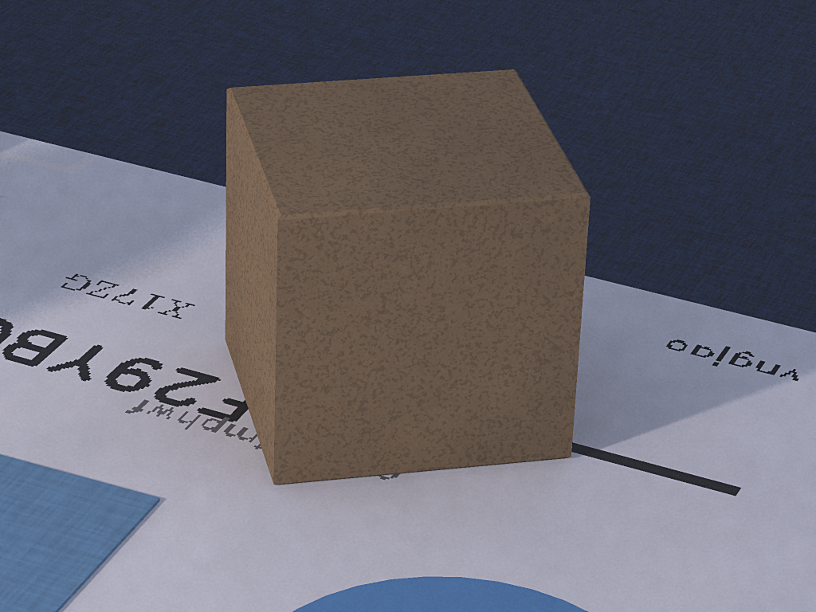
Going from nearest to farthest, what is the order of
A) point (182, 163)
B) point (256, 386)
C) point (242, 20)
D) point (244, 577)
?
point (244, 577), point (256, 386), point (182, 163), point (242, 20)

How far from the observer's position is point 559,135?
8.787 ft

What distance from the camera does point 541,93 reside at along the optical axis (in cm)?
275.2

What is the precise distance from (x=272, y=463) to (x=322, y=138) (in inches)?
2.91

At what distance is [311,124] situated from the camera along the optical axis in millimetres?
676

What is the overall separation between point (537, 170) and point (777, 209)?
1.930 metres

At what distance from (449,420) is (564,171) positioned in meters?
0.062

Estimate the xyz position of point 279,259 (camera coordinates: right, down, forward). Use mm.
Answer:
(-28, -10, 642)

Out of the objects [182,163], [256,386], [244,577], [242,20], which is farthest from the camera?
[242,20]

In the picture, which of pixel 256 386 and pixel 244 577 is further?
pixel 256 386

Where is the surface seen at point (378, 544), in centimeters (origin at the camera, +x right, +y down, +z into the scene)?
(-0.6, 5.2, 65.3)

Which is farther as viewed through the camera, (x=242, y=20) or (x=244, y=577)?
(x=242, y=20)

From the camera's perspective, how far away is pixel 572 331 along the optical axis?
0.668 meters

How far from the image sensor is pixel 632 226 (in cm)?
253.2

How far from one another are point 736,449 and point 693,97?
2085 mm

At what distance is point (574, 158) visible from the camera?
2.640m

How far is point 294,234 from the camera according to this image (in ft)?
2.099

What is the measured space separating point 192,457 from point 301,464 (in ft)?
0.091

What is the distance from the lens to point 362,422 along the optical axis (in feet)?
2.190

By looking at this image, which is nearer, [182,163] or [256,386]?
[256,386]

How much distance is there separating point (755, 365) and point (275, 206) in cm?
14.5

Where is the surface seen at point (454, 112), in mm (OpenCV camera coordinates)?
(11, -44, 684)

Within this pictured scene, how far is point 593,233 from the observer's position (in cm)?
251.8
